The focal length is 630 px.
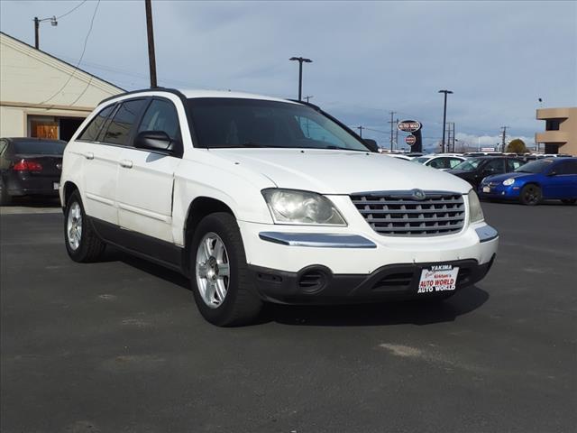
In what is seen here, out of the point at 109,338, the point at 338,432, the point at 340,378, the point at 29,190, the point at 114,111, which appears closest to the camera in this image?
the point at 338,432

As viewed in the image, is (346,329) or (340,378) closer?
(340,378)

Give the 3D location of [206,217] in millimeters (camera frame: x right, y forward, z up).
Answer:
(-578, 4484, -10)

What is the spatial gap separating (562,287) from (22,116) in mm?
25095

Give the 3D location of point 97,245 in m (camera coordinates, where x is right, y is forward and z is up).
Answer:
(-2.01, 6.66, -0.31)

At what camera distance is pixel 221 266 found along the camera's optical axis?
175 inches

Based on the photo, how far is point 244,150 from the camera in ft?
15.9

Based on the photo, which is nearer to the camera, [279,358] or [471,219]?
[279,358]

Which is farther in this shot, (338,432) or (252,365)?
(252,365)

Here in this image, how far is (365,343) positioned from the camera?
164 inches

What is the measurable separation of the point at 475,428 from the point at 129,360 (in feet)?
6.69

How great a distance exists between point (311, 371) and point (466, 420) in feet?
3.13

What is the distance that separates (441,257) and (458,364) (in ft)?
2.28

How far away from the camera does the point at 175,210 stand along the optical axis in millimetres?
4855

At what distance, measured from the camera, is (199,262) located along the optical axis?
4.62 metres

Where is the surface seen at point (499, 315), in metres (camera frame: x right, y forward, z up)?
(1.67, 4.98, -0.78)

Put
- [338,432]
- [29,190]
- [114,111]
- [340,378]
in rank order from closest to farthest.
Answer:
[338,432]
[340,378]
[114,111]
[29,190]

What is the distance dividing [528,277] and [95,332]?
4416 mm

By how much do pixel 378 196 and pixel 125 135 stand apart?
9.62ft

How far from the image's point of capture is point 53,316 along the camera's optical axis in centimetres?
476

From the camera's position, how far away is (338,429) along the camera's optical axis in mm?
2949

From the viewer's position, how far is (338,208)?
395cm

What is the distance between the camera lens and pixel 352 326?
4531mm
